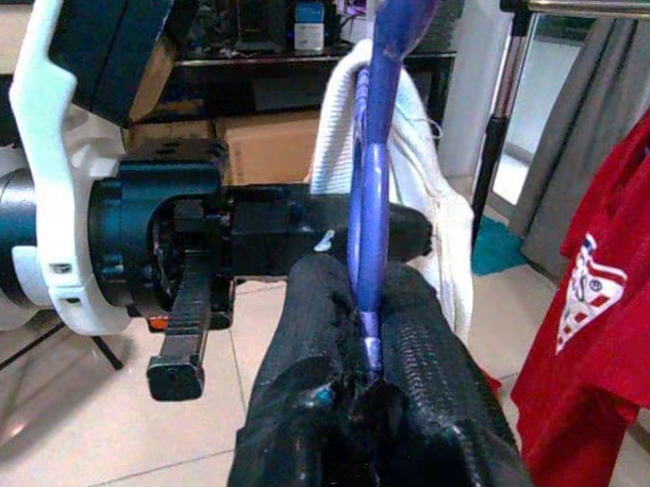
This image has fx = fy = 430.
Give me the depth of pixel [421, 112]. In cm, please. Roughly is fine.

~13 cm.

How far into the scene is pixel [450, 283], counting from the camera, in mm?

~137 mm.

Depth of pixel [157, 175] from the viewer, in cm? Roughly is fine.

~12 cm.

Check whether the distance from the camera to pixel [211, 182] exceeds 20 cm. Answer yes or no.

No.

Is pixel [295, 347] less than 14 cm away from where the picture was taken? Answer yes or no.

Yes.

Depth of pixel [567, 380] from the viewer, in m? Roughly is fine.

~0.57 m.

